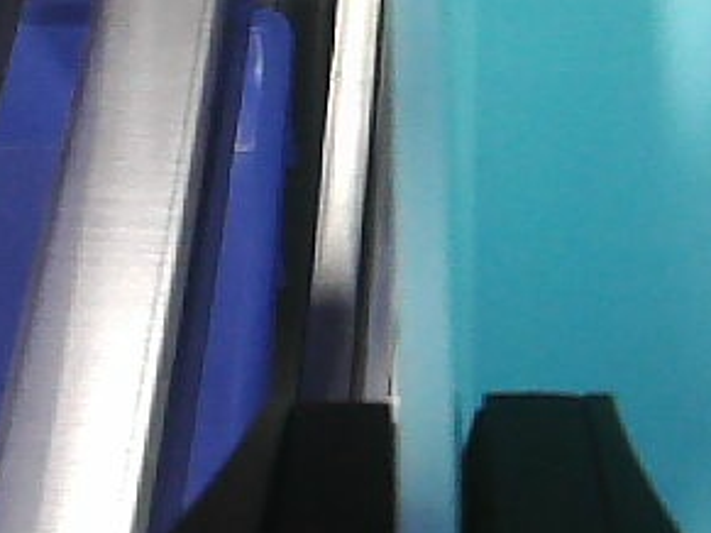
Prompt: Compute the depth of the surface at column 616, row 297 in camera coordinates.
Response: I'd say 20.3 cm.

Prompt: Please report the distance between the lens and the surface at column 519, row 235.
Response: Looks like 20.6 cm.

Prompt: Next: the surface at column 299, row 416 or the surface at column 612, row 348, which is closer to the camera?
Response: The surface at column 299, row 416, by the look of it.

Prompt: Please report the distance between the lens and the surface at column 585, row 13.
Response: Its depth is about 21.4 cm.

